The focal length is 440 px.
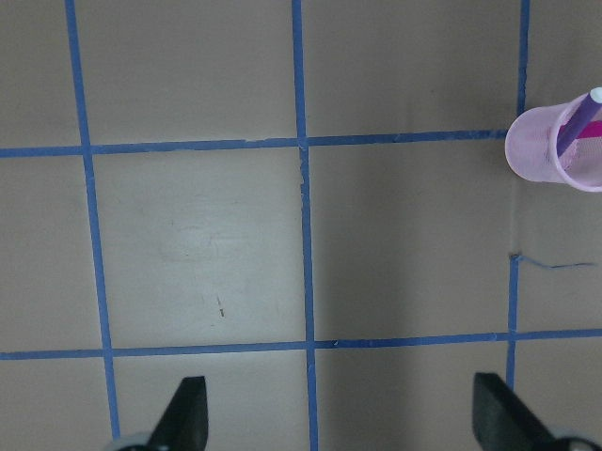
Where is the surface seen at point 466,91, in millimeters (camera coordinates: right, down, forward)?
(178, -149, 479)

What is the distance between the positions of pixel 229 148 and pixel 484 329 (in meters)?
0.366

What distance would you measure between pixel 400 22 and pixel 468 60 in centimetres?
8.6

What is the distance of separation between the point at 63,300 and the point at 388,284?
38.1 cm

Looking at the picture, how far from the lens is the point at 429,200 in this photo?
0.497m

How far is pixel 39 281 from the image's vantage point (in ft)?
1.664

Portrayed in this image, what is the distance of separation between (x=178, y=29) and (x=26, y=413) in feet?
1.612

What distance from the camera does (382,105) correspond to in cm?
48.0

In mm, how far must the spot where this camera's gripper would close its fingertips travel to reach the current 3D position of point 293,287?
352

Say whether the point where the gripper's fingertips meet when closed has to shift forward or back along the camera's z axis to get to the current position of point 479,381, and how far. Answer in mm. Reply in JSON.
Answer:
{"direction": "back", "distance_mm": 20}

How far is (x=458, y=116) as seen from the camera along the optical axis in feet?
1.584

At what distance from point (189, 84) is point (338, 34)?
0.169 m

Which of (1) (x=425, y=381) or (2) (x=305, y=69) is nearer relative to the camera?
(2) (x=305, y=69)

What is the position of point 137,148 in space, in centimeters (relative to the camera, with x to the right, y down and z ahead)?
(-18.4, -8.7, 48.5)

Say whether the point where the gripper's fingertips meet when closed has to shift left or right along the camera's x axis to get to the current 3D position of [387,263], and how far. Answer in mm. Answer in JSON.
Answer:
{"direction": "right", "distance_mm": 85}

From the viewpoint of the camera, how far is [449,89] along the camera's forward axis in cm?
47.8

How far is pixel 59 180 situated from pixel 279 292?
0.915ft

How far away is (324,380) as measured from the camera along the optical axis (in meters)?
0.529

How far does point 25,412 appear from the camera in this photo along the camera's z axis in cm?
53.2

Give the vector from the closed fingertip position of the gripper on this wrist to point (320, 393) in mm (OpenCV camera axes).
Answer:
(8, 145, 371)

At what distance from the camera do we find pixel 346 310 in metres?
0.516

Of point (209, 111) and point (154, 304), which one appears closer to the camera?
point (209, 111)

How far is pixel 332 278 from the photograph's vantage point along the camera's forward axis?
51.0cm

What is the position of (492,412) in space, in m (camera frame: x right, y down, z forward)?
(0.056, 0.055, 0.130)

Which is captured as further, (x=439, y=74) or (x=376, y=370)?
(x=376, y=370)
